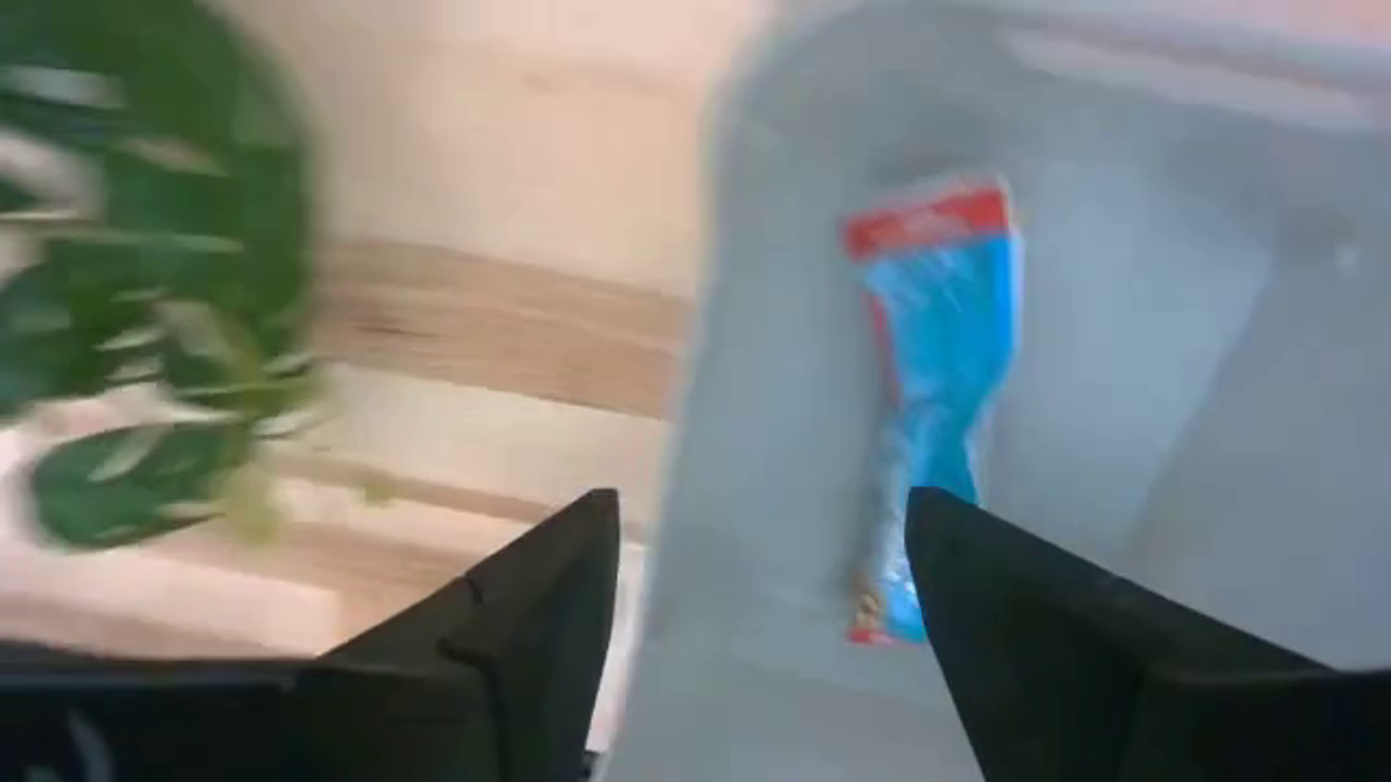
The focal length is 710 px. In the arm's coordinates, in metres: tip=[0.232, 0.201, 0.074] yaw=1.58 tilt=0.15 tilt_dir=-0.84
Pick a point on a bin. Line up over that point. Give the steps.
Bin: pixel (1185, 448)
Where the gripper would land: (777, 320)
Gap right in the image ≈ 0.112 m
Gap up in the image ≈ -0.031 m
Image right, in the arm's axes = (cos(yaw), sin(yaw)) = (cos(1.58), sin(1.58)) = (-0.009, 1.000)
Image up, in the arm's axes = (-sin(yaw), cos(yaw)) = (-1.000, -0.009)
Move = gap right × image right + gap up × image up = 0.112 × (-0.009, 1.000) + (-0.031) × (-1.000, -0.009) = (0.030, 0.112) m
New position = tip + move = (0.232, 0.201) + (0.030, 0.112) = (0.262, 0.313) m
Distance to move = √(0.030² + 0.112²) = 0.116 m
Lined up to begin with (within 0.02 m)? 0.116 ≥ 0.02, so no
